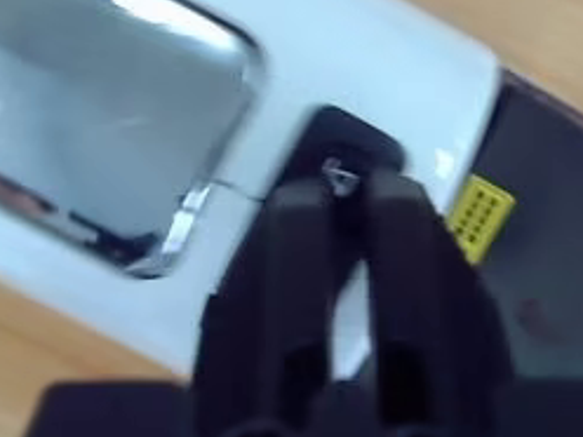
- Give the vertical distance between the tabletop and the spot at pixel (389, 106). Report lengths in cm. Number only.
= 21.6
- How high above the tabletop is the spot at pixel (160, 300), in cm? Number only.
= 21.5
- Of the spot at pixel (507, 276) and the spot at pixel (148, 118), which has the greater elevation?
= spot at pixel (148, 118)
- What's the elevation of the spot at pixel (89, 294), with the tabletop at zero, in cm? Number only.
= 21.2
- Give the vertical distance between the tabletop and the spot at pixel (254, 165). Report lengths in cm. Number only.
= 22.0
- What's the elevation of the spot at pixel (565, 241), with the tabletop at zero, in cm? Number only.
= 16.8
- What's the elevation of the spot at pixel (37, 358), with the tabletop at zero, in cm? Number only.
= 0.0
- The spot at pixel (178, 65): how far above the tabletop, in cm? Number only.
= 21.9
